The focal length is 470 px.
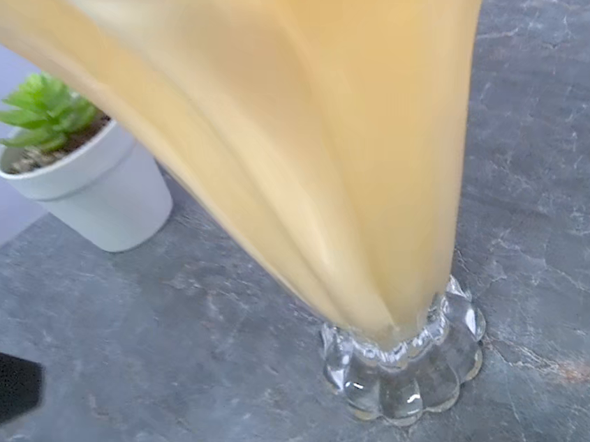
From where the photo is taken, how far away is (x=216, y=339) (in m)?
0.293

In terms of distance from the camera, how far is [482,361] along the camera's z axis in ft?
0.736

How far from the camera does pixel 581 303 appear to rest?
22.4 centimetres

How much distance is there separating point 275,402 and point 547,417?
0.136 m

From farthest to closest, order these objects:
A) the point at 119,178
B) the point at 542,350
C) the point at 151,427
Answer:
the point at 119,178 > the point at 151,427 > the point at 542,350

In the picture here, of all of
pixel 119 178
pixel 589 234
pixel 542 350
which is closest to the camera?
pixel 542 350

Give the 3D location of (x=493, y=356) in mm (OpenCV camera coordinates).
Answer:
(101, 64, 224)

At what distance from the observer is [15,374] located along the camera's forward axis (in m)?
0.190

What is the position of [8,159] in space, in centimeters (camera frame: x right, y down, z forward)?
(-19.0, -3.8, 35.3)

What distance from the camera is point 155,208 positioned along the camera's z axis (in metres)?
0.370

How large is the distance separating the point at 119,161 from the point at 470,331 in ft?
0.813

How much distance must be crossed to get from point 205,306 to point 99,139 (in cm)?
11.9

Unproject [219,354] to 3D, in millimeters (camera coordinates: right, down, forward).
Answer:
(-42, 73, 285)

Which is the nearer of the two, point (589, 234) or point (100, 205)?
point (589, 234)

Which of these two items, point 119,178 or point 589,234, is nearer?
point 589,234

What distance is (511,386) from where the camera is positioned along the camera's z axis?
0.694ft

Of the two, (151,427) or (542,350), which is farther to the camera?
(151,427)

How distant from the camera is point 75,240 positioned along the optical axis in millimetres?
405

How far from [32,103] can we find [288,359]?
229 mm

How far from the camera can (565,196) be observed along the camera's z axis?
26.9 centimetres

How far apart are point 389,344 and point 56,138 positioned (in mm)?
258

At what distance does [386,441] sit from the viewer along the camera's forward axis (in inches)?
8.57

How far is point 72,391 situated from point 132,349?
3.9 cm
